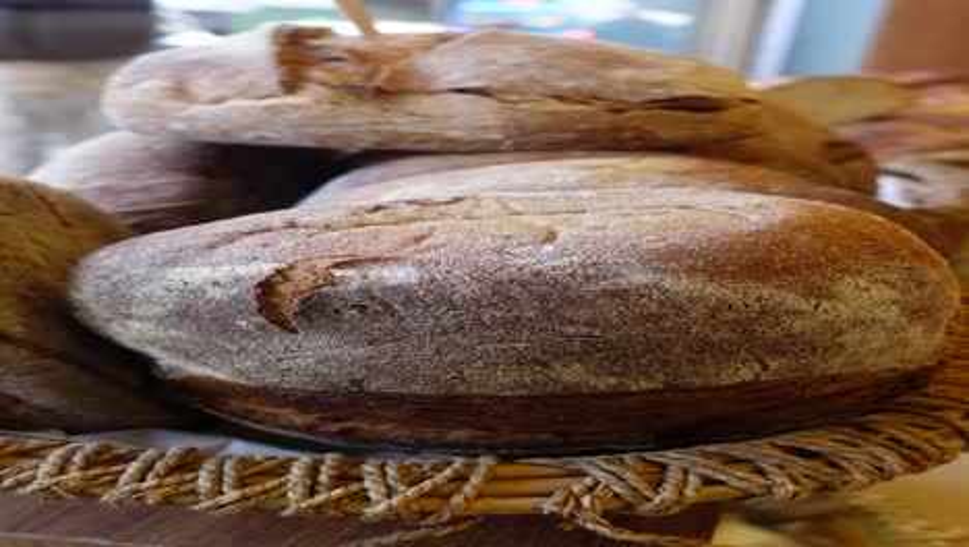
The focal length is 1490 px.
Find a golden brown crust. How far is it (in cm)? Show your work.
Location: (526, 295)
Edges: (73, 295), (955, 289)
Apparent span = sqrt((955 - 73)**2 + (295 - 289)**2) = 882 px
Actual span ~ 28.9 cm
Depth = focal length * actual span / apparent span = 1490 * 28.9 / 882 = 48.8 cm
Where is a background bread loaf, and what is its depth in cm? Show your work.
Location: (427, 96)
Edges: (110, 90), (756, 102)
Apparent span = sqrt((756 - 110)**2 + (102 - 90)**2) = 646 px
Actual span ~ 27.1 cm
Depth = focal length * actual span / apparent span = 1490 * 27.1 / 646 = 62.5 cm
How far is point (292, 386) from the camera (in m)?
0.502
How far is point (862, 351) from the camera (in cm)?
49.1
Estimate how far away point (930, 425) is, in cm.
50.7
